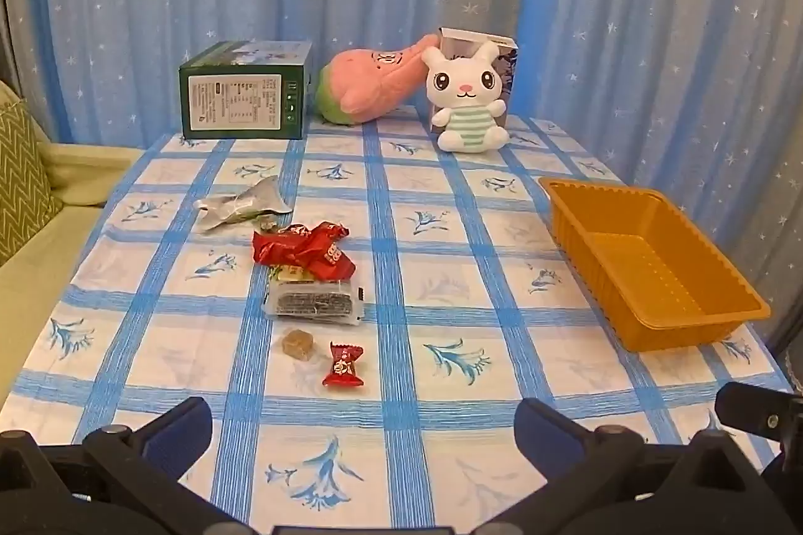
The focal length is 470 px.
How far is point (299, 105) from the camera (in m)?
0.68
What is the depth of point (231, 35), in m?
0.94
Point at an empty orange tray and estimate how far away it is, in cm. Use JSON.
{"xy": [650, 257], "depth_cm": 54.3}
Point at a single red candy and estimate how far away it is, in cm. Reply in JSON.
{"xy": [345, 367], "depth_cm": 35.2}
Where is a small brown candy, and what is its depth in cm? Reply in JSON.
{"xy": [297, 344], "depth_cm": 37.2}
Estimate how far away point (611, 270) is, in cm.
39.9
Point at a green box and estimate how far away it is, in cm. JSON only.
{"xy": [246, 92], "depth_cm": 66.4}
